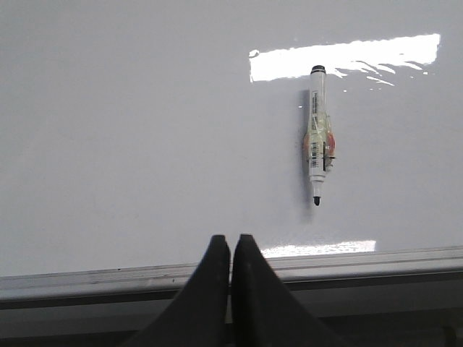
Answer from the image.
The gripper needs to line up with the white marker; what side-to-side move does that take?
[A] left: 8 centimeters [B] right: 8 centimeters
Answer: B
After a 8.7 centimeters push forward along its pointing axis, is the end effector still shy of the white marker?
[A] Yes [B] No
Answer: A
